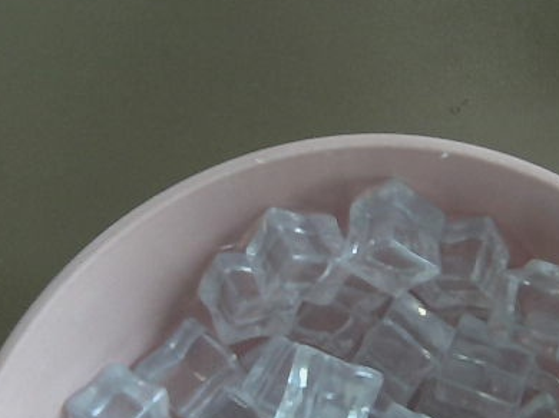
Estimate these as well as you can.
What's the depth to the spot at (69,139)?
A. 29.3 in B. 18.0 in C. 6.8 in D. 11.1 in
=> D
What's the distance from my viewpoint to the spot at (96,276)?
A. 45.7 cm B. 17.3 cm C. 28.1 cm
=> B
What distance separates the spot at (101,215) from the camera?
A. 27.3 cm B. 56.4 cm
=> A
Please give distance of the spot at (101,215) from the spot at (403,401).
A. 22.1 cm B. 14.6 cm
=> B
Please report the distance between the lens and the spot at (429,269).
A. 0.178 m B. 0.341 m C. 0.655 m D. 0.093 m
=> A
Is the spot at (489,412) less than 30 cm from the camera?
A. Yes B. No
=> A
